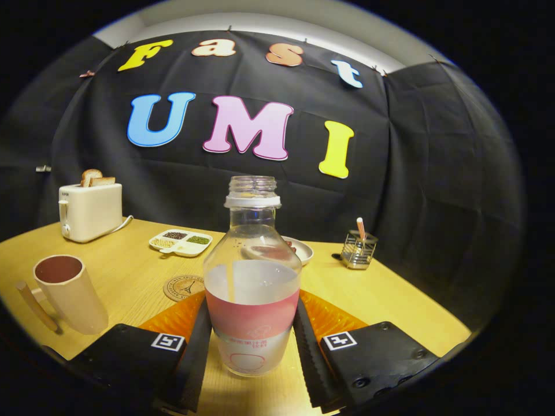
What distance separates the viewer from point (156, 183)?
2.187 feet

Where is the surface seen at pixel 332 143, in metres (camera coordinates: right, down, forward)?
(0.259, -0.341, 0.801)

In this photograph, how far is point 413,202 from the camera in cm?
77.7

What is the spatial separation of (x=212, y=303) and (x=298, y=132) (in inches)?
31.79

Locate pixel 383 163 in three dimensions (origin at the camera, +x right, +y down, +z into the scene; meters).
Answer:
(0.573, -0.275, 0.886)

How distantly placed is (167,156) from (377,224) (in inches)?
42.95

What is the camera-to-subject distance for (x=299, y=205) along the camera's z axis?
2.667 feet

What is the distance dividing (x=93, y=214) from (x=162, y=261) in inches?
10.43

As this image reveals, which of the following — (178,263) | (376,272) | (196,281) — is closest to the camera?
(196,281)

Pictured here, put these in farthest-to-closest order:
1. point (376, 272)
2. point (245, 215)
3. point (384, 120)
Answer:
point (384, 120)
point (376, 272)
point (245, 215)

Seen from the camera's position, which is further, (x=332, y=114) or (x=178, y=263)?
(x=332, y=114)

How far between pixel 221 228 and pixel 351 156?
2.320ft

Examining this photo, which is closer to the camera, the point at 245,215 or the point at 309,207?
the point at 245,215

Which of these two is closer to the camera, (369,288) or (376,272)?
(369,288)

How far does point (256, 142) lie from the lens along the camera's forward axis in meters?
0.729

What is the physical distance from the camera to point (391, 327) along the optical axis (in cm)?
6.6

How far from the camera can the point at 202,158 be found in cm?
69.4

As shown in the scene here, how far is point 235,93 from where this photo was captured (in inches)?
26.41

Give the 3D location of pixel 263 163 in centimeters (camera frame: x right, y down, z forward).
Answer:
(-5.4, -20.9, 75.0)

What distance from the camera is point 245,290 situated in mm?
88

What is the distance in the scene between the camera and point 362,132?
2.723ft

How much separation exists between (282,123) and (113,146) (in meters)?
0.793

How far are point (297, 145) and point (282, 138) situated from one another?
0.229 feet
